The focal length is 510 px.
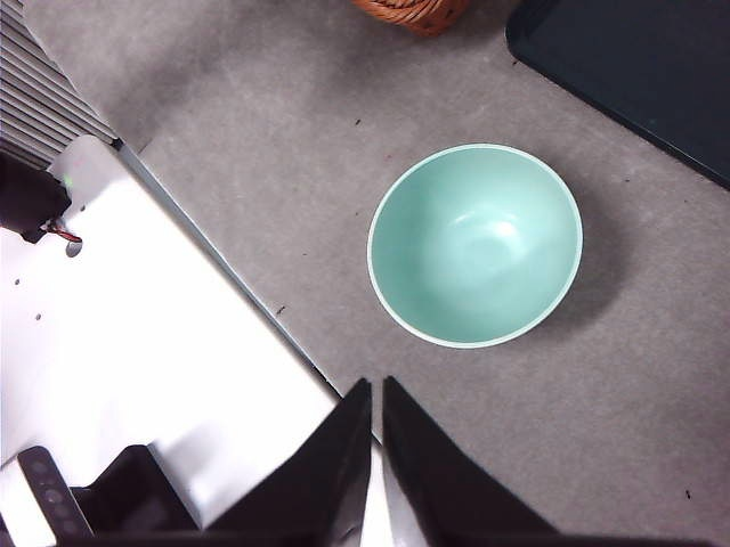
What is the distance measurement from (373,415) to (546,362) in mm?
114

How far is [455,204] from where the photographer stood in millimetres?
337

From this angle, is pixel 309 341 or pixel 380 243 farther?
pixel 309 341

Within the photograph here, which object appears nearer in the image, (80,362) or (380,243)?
(380,243)

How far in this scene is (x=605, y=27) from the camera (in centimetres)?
35.0

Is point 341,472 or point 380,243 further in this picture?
point 380,243

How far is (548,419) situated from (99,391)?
34.0cm

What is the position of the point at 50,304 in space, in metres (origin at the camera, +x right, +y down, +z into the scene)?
(-0.287, 0.029, 0.459)

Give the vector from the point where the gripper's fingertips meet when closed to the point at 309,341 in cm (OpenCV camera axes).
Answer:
(-4.7, 2.0, 24.3)

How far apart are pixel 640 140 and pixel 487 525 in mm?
321

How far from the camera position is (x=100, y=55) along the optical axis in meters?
0.54

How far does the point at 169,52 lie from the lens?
0.50 meters

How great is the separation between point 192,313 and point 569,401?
0.28 metres

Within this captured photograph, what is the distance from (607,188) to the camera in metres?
0.32

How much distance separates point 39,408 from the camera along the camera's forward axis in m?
0.43

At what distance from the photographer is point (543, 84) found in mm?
358

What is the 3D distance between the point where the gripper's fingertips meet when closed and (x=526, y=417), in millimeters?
209

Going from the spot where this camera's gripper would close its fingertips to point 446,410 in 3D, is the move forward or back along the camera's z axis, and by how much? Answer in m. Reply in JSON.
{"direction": "forward", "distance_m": 0.198}

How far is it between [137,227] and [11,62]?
1.29 meters

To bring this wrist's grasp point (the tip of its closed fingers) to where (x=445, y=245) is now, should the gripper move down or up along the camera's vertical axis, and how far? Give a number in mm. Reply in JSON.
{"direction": "up", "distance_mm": 48}

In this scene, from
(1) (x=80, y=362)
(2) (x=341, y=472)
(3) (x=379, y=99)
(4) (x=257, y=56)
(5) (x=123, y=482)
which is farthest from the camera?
(4) (x=257, y=56)

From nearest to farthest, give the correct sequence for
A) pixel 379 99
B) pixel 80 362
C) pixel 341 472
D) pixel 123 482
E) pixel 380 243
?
pixel 341 472 < pixel 380 243 < pixel 123 482 < pixel 379 99 < pixel 80 362

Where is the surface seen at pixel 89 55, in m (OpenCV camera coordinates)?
(-0.299, -0.228, 0.542)

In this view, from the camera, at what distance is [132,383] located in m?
0.41

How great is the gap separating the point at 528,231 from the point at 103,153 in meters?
0.40

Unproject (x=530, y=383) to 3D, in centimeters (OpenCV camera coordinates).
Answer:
(9.4, 6.7, 30.9)

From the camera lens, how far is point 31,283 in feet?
1.56
